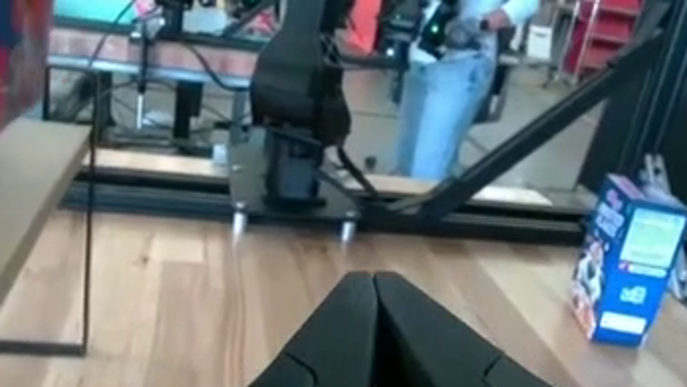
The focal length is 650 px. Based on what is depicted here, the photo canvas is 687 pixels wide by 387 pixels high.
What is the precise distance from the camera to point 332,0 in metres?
0.581

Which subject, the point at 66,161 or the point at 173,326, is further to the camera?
the point at 173,326

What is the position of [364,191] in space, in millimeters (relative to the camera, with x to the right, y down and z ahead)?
(22, -2, 699)

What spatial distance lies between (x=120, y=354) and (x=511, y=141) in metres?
0.440

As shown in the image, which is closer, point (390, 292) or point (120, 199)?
point (390, 292)

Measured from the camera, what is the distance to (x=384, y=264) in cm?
59.5

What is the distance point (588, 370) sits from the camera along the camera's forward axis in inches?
18.99

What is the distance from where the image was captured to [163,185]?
0.646m

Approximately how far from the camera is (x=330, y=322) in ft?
0.271

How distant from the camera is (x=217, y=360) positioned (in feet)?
1.375

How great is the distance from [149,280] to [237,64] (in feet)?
4.114

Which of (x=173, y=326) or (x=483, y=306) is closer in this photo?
(x=173, y=326)

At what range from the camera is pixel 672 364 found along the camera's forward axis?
1.682 ft

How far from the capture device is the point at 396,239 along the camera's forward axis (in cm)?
66.0

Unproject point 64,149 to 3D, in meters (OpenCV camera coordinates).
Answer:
(-0.138, -0.022, 0.313)

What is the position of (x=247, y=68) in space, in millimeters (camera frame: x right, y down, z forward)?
(-256, -330, 1691)

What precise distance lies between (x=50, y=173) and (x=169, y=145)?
248.6 centimetres

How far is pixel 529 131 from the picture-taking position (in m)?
0.663

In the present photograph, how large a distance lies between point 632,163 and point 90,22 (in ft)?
4.595

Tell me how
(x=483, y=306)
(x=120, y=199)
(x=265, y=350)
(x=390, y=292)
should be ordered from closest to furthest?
(x=390, y=292)
(x=265, y=350)
(x=483, y=306)
(x=120, y=199)

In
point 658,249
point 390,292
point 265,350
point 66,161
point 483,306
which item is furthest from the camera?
point 483,306

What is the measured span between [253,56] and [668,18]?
1.192 m
